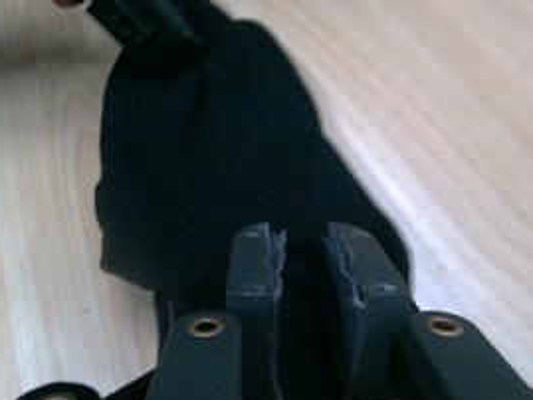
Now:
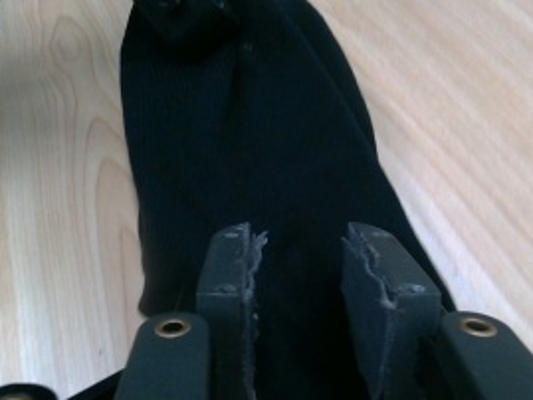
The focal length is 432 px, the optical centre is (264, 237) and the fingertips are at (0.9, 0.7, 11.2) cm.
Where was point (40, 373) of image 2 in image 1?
[30, 335]
